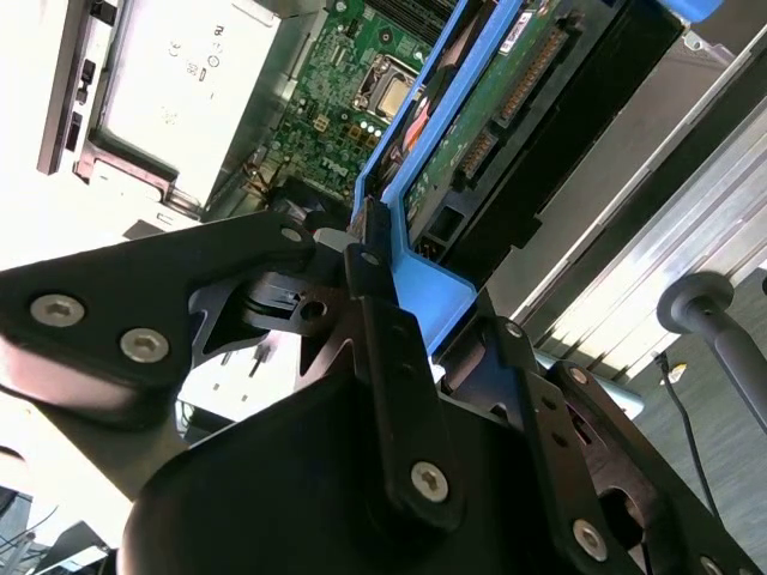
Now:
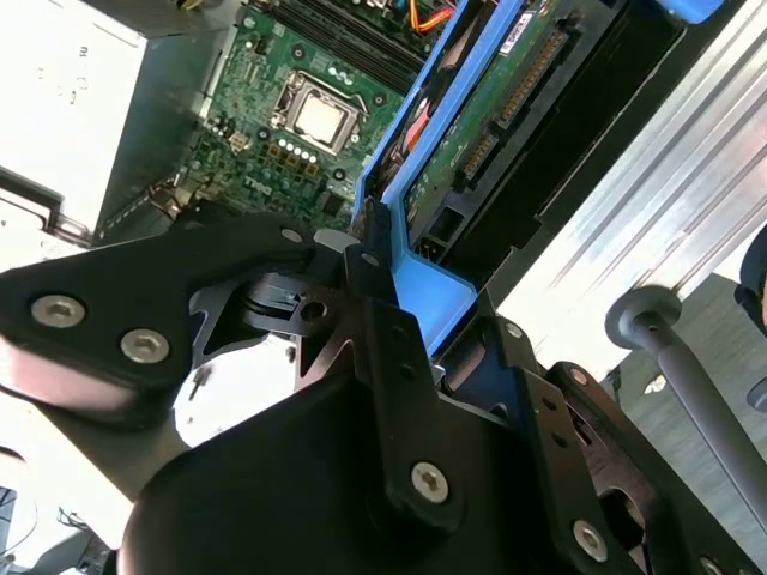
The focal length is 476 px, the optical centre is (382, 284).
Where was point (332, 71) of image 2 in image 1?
[418, 55]
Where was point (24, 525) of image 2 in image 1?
[46, 506]
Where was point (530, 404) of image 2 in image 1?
on the gripper
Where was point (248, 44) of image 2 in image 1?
[339, 28]
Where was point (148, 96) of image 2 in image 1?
[265, 74]
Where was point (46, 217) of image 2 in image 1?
[164, 190]
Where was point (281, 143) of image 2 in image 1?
[362, 125]
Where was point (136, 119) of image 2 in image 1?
[254, 96]
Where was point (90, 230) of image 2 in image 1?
[201, 203]
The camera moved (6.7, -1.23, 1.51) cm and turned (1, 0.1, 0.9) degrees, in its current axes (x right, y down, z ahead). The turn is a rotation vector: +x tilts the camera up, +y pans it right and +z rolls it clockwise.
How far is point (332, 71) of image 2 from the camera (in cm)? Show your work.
Same point in image 1: (418, 55)
Lens distortion: small
Corrected for the turn = (418, 55) rotated by (-1, -0.1, -0.9) degrees = (413, 65)
Disparity in x = 413 - 332 = 81 px
Pixels from centre = 413 - 382 = 31 px
Depth = (focal length · move right - pixels from centre · move ahead) / disparity = (476 · 6.7 - 31 · 1.51) / 81 = (3189.2 - 46.81) / 81 = 3142.39 / 81 = 38.8 cm
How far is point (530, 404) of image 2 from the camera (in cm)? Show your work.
Same point in image 1: it moves with the camera, so can't triangulate
Estimated depth ≈ 9.2 cm
